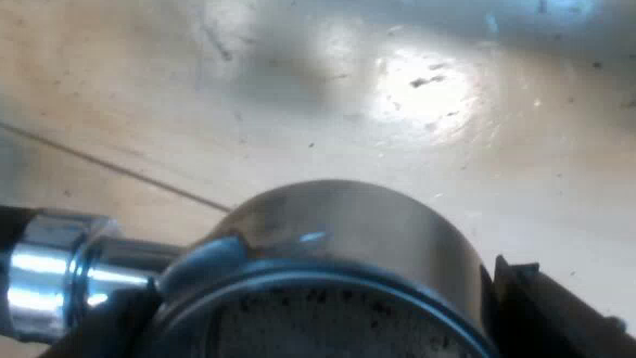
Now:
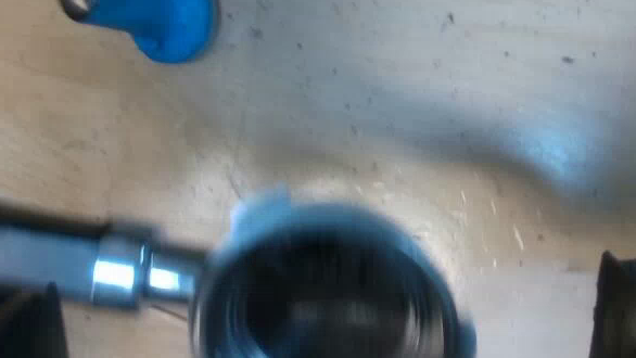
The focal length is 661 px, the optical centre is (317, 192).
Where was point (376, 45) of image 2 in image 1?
out of view
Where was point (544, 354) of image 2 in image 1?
[597, 210]
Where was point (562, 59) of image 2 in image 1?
out of view
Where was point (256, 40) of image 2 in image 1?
out of view
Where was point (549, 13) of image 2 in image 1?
out of view
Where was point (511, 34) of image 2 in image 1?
out of view
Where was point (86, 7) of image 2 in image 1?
out of view
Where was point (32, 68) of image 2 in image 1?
out of view
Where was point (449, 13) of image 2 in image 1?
out of view
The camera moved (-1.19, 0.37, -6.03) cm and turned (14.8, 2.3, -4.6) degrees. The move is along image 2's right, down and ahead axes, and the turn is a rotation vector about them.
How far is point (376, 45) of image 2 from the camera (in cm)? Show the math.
Same point in image 1: out of view, so can't triangulate
Estimated depth ≈ 30.9 cm
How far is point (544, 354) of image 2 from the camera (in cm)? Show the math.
Same point in image 1: (597, 210)
Lens distortion: small
Corrected for the turn = (597, 210) rotated by (-14.8, -2.3, 4.6) degrees = (569, 407)
Shift in y = 407 − 354 = 53 px
Pixels from centre = 407 − 192 = 215 px
Depth = (focal length × move down − pixels from centre × move ahead) ÷ shift = (661 × 0.37 − 215 × (-6.03)) ÷ 53 = (244.57 − (-1296.45)) ÷ 53 = 1541.02 ÷ 53 = 29.1 cm
